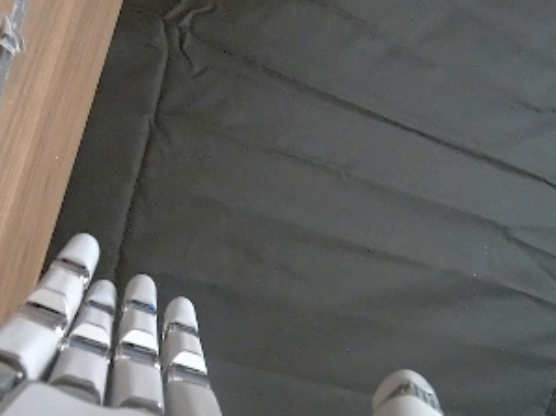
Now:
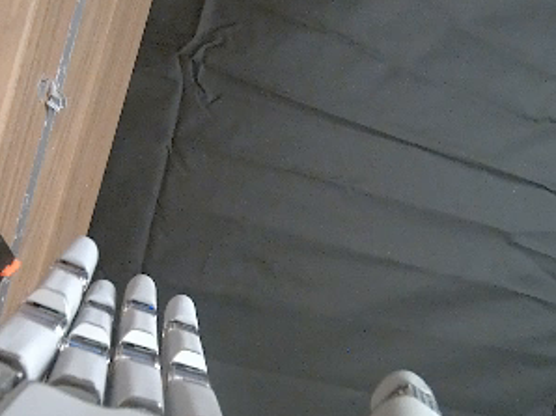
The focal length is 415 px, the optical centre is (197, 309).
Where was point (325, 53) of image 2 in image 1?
[321, 26]
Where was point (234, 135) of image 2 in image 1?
[222, 111]
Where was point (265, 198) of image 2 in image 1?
[254, 181]
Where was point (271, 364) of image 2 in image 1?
[257, 360]
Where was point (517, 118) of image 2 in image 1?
[519, 106]
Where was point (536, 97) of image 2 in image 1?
[539, 85]
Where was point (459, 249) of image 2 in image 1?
[456, 242]
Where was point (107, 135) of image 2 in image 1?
[82, 103]
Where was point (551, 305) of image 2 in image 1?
[548, 303]
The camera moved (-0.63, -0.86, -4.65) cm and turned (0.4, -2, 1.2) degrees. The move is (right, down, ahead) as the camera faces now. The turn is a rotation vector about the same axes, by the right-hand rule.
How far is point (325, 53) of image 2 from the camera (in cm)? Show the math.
Match in image 1: (321, 26)
Lens distortion: small, but non-square pixels can throw off triangulation
Depth ≈ 61.7 cm
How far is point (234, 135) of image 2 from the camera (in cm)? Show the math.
Match in image 1: (222, 111)
Lens distortion: small, but non-square pixels can throw off triangulation
Depth ≈ 61.4 cm
